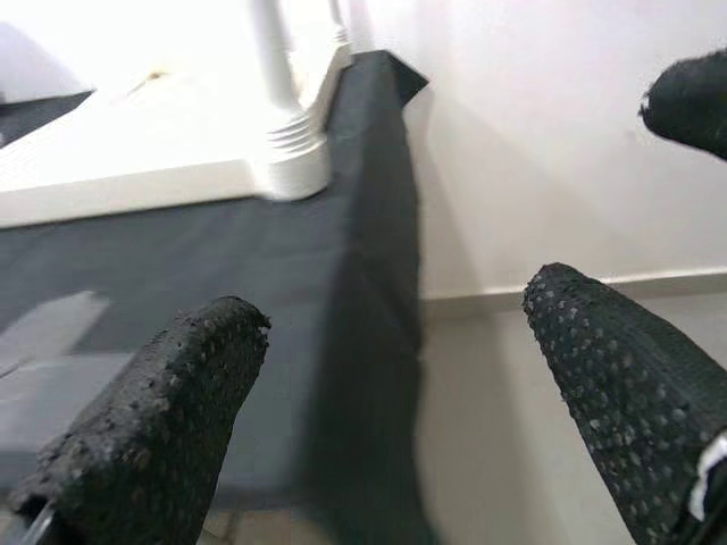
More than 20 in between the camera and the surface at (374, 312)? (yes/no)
no
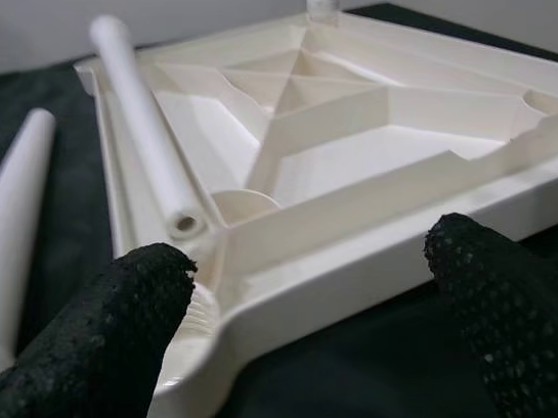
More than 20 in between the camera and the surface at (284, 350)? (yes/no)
no
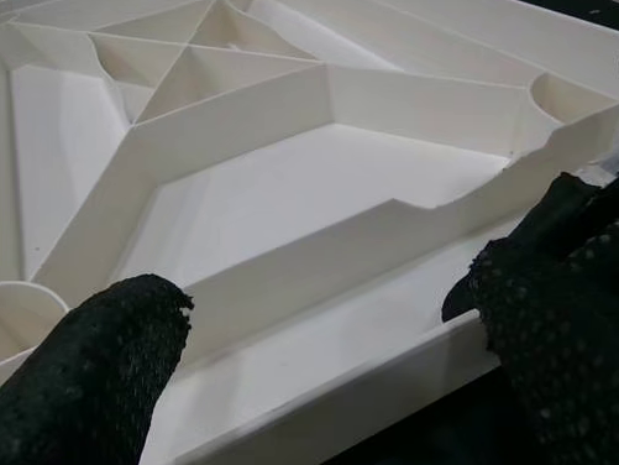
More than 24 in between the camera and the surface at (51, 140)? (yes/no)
no
